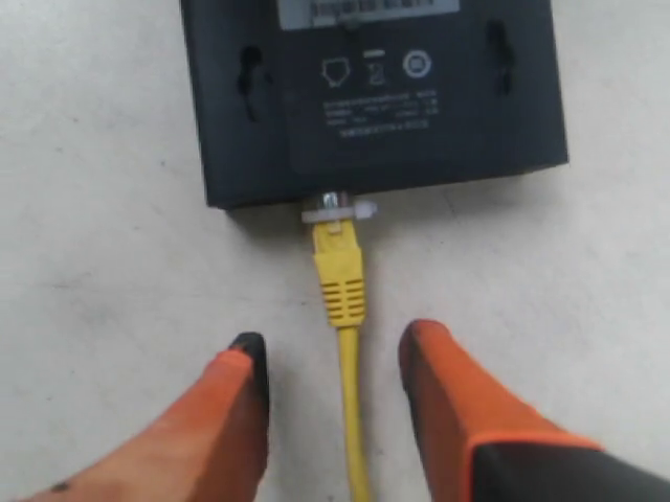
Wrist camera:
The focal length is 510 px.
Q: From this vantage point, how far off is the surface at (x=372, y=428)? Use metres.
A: About 0.139 metres.
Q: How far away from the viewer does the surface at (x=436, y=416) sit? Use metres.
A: About 0.096 metres.
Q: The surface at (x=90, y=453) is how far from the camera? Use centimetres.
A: About 13.5 centimetres.
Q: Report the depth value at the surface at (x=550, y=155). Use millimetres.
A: About 116 millimetres.
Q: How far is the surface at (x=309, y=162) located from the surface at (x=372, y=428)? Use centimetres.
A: About 7.4 centimetres.
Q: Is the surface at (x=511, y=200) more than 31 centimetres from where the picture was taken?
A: No.
